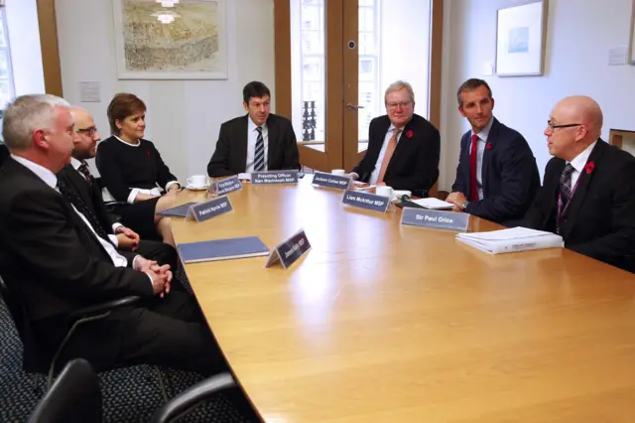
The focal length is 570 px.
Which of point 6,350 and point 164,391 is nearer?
point 164,391

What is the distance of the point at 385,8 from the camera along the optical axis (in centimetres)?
591

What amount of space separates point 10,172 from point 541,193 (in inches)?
86.3

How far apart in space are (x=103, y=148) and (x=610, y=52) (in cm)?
370

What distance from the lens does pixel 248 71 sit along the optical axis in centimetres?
557

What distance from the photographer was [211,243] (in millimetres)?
2158

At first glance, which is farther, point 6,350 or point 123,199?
point 123,199

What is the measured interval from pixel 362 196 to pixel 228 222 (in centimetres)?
69

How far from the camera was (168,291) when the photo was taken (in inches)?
85.4

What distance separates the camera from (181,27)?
5.26 m

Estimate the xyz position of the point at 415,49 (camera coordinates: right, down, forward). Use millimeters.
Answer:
(1065, -1768, 6176)

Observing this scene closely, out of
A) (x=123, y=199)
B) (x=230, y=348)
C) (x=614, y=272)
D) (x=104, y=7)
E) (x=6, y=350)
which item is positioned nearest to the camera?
(x=230, y=348)

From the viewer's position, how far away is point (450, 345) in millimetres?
1270

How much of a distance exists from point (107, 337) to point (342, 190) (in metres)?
1.77

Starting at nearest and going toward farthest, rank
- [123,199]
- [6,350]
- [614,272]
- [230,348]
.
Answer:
1. [230,348]
2. [614,272]
3. [6,350]
4. [123,199]

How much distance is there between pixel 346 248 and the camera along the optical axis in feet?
6.85

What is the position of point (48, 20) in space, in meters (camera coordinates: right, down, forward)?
(-2.26, -1.60, 4.75)

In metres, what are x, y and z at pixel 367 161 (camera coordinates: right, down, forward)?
(0.36, -0.36, 4.02)

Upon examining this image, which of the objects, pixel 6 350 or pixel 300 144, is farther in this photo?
pixel 300 144

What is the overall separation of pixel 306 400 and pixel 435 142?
2979mm

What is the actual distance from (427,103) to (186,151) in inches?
105

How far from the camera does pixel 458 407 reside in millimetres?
1013

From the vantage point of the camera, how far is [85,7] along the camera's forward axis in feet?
16.3
